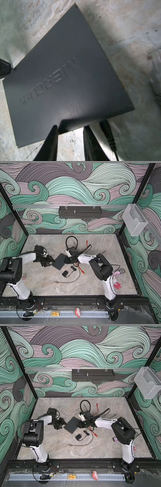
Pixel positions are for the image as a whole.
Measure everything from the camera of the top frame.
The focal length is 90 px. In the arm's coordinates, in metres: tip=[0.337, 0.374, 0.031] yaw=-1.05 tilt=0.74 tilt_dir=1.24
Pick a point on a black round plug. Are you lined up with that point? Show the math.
Black round plug: pixel (106, 130)
Going straight down, the gripper lands at: (69, 130)
Error right in the picture ≈ 0.032 m
Error up in the picture ≈ -0.001 m
Picture right, in the arm's axes = (cos(yaw), sin(yaw)) = (cos(-1.05), sin(-1.05)) = (0.498, -0.867)
Picture up, in the arm's axes = (-sin(yaw), cos(yaw)) = (0.867, 0.498)
Move = error right · picture right + error up · picture up = 0.032 · (0.498, -0.867) + (-0.001) · (0.867, 0.498) = (0.015, -0.028) m
New position = tip + move = (0.337, 0.374) + (0.015, -0.028) = (0.352, 0.346) m
Distance to move = √(0.015² + (-0.028)²) = 0.032 m
Lined up (within 0.02 m)? 0.032 ≥ 0.02, so no
